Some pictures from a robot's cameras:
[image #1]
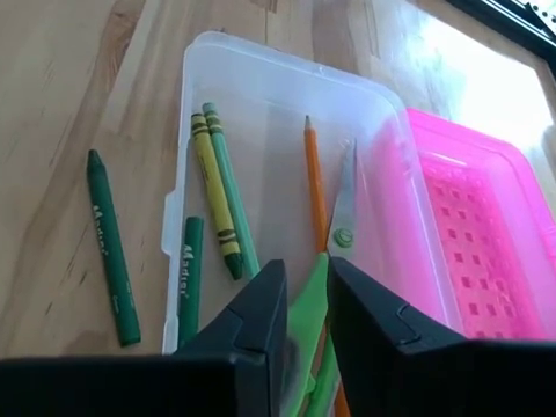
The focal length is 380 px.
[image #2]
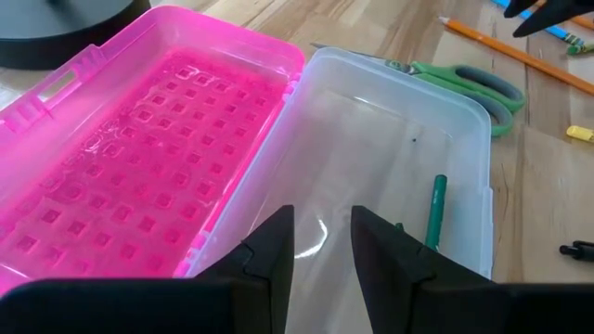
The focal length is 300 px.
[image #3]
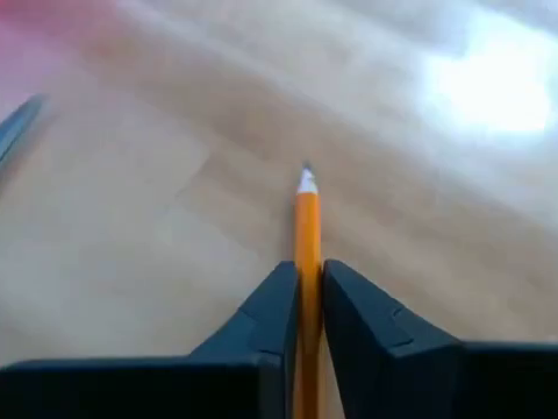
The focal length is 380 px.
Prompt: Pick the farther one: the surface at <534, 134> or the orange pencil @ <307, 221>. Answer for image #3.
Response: The surface at <534, 134>

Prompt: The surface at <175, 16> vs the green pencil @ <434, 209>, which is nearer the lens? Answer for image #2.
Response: The green pencil @ <434, 209>

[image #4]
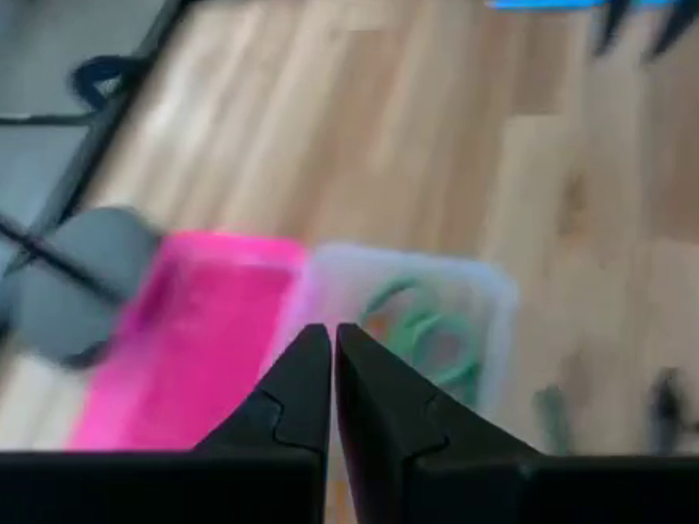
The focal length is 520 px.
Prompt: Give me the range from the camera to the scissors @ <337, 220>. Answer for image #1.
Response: 9 in

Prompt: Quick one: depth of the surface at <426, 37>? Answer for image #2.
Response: 13 in

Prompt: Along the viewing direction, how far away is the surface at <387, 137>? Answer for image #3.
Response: 6 in

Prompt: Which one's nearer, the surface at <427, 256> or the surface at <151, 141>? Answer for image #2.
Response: The surface at <427, 256>

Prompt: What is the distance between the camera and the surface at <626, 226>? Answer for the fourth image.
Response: 14 in

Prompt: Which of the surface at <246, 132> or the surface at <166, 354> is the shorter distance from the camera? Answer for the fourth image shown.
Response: The surface at <166, 354>

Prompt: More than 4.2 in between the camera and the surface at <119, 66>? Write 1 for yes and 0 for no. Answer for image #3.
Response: 1

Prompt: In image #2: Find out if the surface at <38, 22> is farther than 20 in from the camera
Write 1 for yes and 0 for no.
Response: 0

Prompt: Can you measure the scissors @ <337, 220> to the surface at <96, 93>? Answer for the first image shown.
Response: 6 in

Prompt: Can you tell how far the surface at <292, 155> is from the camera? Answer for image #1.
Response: 9 in

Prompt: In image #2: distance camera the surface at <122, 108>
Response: 9 in

